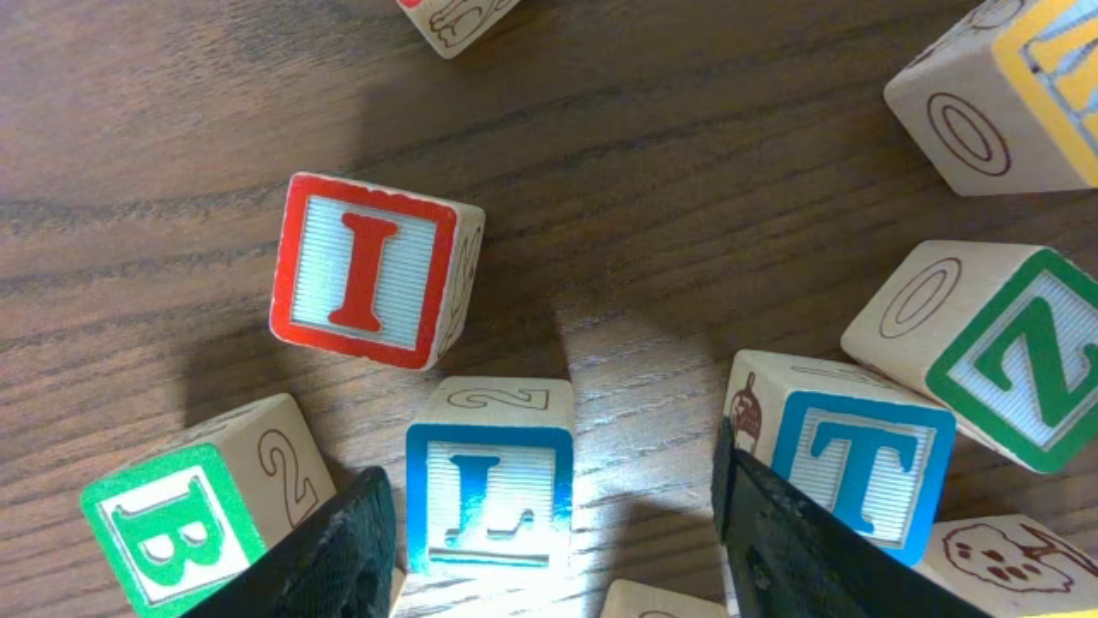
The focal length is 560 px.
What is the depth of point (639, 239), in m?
0.123
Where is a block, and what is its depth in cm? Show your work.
Location: (380, 248)
Endpoints: (356, 354), (390, 190)
Span in pixels = sqrt((390 - 356)^2 + (354 - 190)^2) = 167 px
Actual span: about 2.9 cm
Depth = focal length * actual span / span in pixels = 560 * 2.9 / 167 = 9.7 cm
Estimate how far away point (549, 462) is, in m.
0.098
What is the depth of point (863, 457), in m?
0.096
